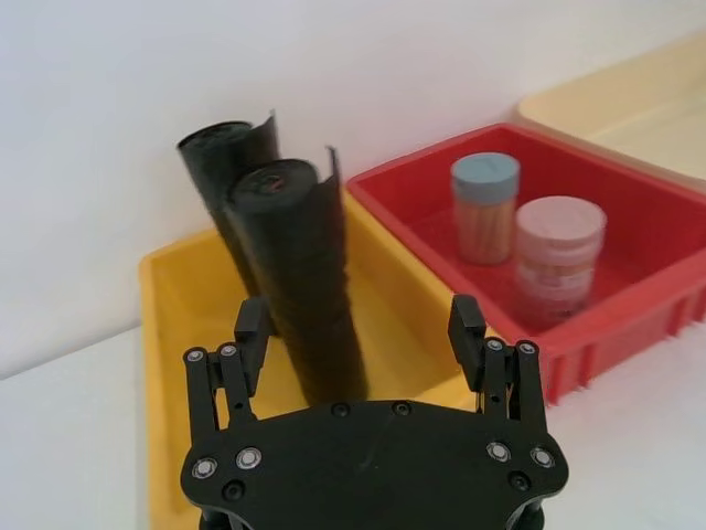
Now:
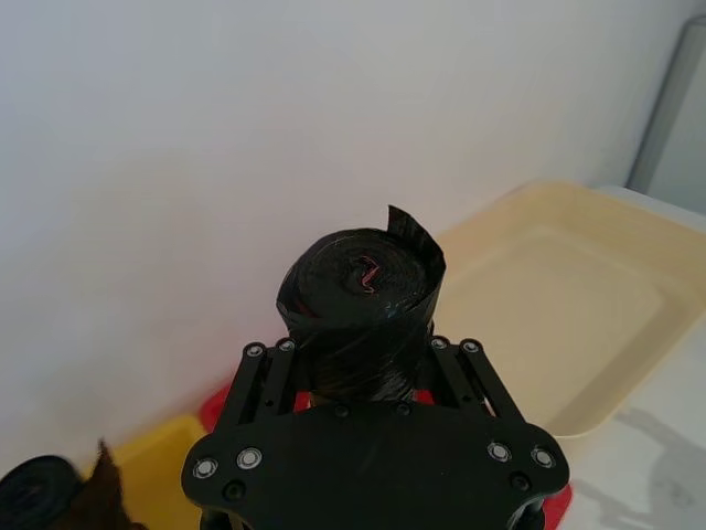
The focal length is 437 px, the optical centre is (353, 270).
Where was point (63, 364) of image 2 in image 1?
[237, 99]
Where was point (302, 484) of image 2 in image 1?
on the gripper
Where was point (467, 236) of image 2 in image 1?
[628, 78]
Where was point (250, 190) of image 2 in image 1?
out of view
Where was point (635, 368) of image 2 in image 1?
out of view
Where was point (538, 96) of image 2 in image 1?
out of view
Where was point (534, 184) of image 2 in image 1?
out of view
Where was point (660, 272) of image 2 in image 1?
out of view
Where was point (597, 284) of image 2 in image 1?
out of view
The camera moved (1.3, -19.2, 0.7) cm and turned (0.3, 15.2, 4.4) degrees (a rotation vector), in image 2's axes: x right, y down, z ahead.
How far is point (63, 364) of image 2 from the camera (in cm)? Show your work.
Match in image 1: (237, 99)
Lens distortion: small
Without the rotation = (237, 99) rotated by (-0.3, -15.2, -4.4) degrees = (85, 96)
Parallax in y = 96 - 364 = -268 px
Pixels from centre = 96 - 270 = -174 px
Depth = (focal length * move down - pixels from centre * move ahead) / parallax = (437 * (-19.2) - (-174) * 0.7) / (-268) = (-8390.4 - (-121.8)) / (-268) = -8268.6 / (-268) = 30.9 cm
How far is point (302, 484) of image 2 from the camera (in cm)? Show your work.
Match in image 1: it moves with the camera, so can't triangulate
Estimated depth ~ 9.4 cm
